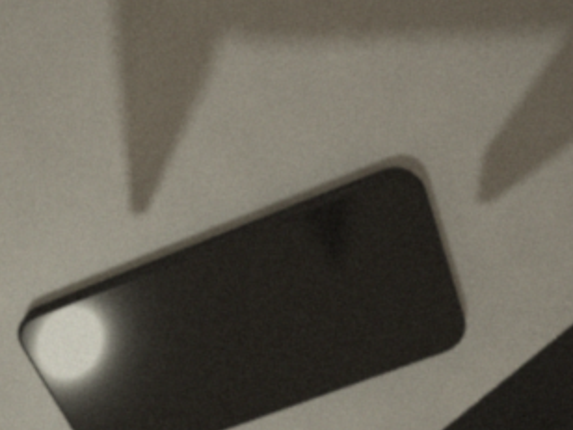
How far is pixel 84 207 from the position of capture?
216 mm

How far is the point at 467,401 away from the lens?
0.849ft

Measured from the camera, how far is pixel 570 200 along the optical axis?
0.775 ft

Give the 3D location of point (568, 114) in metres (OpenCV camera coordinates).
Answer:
(0.096, -0.034, 0.226)

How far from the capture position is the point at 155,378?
231 millimetres

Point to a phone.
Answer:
(250, 321)

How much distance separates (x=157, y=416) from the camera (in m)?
0.236

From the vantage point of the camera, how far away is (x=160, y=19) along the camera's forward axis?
20.1 centimetres

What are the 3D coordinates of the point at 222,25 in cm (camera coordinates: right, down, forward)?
(-2.1, -6.1, 20.4)

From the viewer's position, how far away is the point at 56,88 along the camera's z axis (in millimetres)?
203

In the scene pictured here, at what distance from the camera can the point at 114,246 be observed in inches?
8.73
